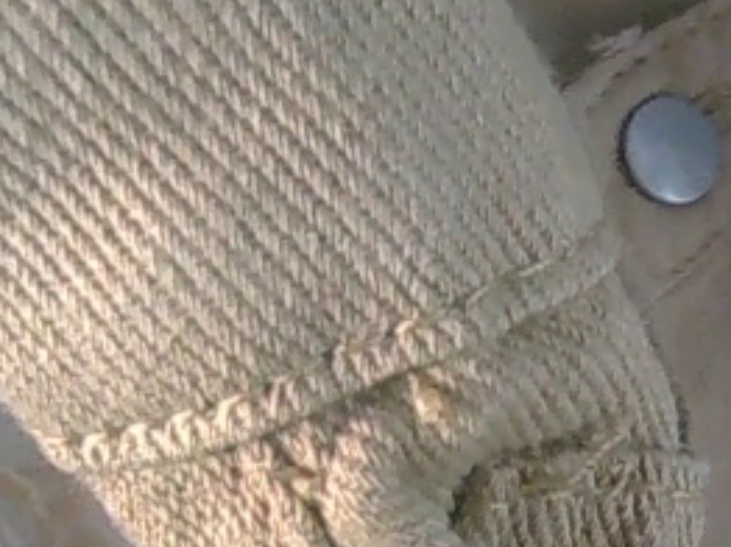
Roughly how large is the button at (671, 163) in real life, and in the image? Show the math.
Actual size ≈ 1.8 cm
Edges: (671, 96), (671, 205)
Apparent size = 205 − 96 = 109 px
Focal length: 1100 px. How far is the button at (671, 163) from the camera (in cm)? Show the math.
Distance = focal length × actual size ÷ apparent size = 1100 × 1.8 ÷ 109 = 18.2 cm
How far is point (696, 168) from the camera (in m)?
0.18
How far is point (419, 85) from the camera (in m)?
0.09
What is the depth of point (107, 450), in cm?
8.7
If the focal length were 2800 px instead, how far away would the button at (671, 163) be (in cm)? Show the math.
Distance = focal length × actual size ÷ apparent size = 2800 × 1.8 ÷ 109 = 46.2 cm
